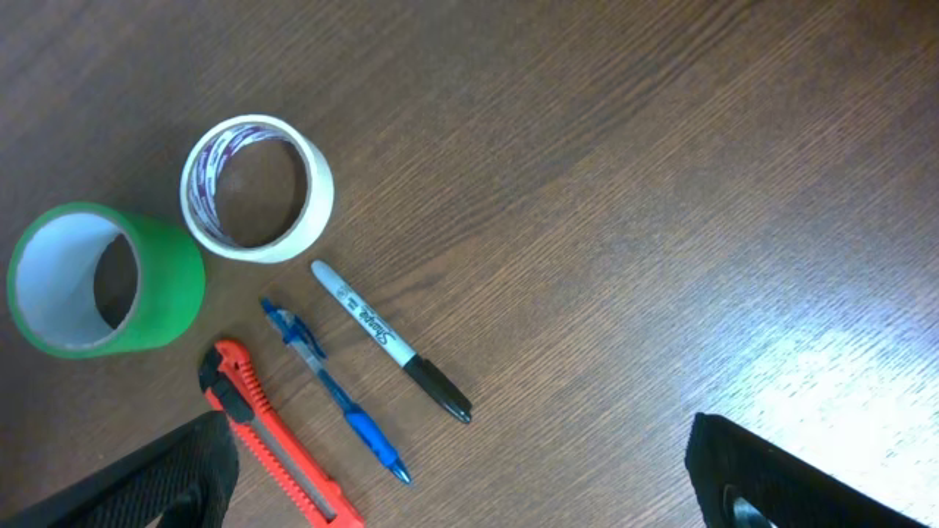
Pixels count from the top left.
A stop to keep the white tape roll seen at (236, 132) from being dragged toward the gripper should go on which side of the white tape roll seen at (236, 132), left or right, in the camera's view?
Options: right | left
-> right
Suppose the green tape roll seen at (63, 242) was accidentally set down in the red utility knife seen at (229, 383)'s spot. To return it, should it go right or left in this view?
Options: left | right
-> left
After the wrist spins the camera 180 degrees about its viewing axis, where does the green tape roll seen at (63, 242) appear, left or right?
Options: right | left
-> right
